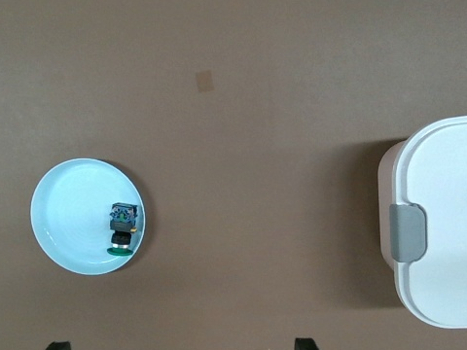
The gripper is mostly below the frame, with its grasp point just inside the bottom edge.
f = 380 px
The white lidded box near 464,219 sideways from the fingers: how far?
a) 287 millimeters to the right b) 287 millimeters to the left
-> a
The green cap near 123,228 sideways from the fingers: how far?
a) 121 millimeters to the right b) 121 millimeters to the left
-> b
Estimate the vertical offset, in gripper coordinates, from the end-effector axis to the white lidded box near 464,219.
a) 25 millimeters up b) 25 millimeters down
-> a
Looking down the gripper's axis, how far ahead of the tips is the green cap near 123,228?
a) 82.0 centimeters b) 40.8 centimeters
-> b
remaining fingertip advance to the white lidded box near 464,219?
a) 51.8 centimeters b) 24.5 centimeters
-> b
